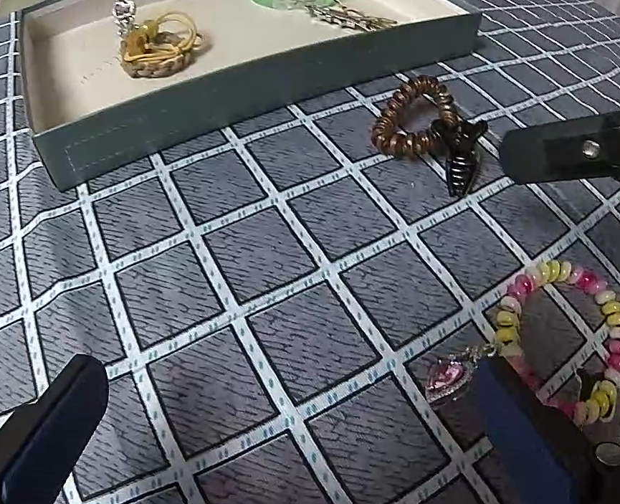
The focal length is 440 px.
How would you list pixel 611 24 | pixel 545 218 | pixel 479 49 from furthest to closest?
1. pixel 611 24
2. pixel 479 49
3. pixel 545 218

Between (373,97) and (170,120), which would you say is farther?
(373,97)

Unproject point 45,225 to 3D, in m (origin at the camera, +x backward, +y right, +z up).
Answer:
(-0.176, -0.120, 0.011)

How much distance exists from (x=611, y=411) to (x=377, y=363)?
0.324 ft

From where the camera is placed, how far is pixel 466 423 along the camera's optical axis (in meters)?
0.135

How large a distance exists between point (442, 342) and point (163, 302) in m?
0.104

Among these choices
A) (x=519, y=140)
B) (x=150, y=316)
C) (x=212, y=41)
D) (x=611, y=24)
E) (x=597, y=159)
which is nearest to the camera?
(x=597, y=159)

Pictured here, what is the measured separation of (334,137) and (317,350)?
11.5cm

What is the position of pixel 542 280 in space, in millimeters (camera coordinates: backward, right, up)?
(-168, 98, -13)

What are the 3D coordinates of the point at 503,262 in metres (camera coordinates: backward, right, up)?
(-0.176, 0.082, -0.005)

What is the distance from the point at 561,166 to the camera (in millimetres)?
121

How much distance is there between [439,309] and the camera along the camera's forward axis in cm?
16.2

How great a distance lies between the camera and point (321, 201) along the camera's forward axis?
0.191m

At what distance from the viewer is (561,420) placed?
79 millimetres

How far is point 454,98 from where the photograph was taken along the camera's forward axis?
0.248m

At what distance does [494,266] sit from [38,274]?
0.192 m

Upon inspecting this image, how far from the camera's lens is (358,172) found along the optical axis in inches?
8.01

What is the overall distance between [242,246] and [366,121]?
10.3 centimetres

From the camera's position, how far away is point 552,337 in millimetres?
155

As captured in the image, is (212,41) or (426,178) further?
(212,41)

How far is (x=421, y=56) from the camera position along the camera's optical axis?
10.30 inches

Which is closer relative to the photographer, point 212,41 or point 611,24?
point 212,41

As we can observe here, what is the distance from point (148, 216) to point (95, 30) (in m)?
0.220
